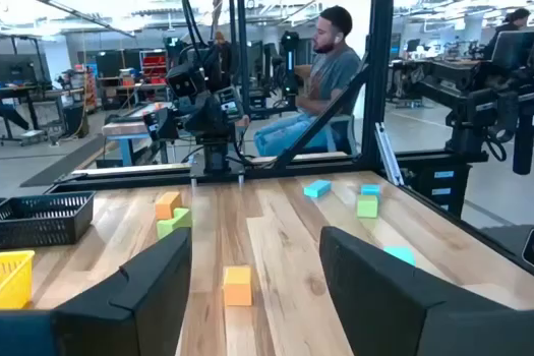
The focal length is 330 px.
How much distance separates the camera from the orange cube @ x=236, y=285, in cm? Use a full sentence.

Seen from the camera, the orange cube @ x=236, y=285 lies at a depth of 35.7 centimeters.

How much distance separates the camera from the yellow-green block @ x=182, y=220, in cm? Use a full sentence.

Seen from the camera, the yellow-green block @ x=182, y=220 lies at a depth of 52.8 centimeters.

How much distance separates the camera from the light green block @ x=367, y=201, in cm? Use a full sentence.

Seen from the camera, the light green block @ x=367, y=201 lies at a depth of 54.4 centimeters.

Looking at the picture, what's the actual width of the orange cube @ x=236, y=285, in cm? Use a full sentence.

For the orange cube @ x=236, y=285, the width is 3.0 centimeters.

